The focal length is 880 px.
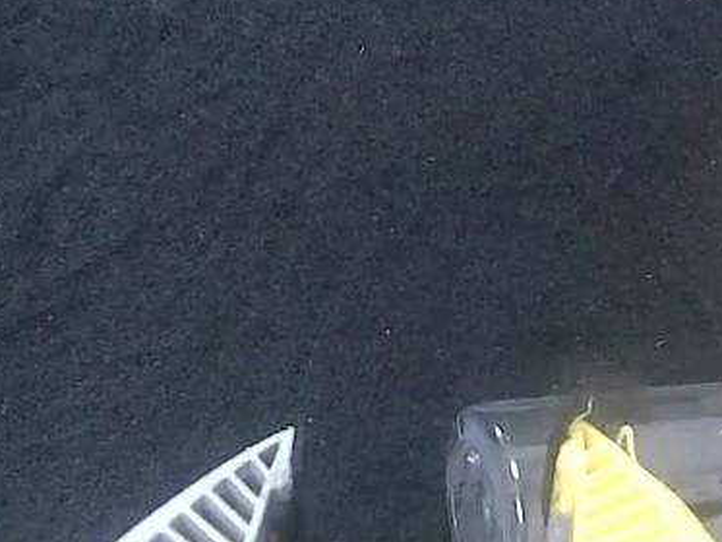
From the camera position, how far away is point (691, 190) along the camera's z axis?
22.4 cm

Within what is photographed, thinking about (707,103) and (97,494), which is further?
(707,103)

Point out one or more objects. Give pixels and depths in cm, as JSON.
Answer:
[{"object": "black table", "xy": [93, 171], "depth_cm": 20.5}]

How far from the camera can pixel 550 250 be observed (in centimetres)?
21.1

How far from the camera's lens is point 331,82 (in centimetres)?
22.6

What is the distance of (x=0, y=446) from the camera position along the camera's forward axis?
0.17 meters

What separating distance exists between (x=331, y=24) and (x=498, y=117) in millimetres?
50

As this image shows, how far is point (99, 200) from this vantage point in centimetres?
20.2

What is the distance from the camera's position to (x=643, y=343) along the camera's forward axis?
0.662 ft

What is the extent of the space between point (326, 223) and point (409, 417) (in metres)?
0.05

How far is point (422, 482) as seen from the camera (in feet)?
0.59

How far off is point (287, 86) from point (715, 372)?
4.89 inches

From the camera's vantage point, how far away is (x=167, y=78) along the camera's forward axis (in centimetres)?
22.0

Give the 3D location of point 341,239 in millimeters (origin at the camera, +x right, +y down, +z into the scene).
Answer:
(-4, -7, 205)

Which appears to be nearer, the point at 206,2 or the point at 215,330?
the point at 215,330

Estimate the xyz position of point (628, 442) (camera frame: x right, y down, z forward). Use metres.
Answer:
(0.041, 0.026, 0.133)

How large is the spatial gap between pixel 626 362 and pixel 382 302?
0.190ft
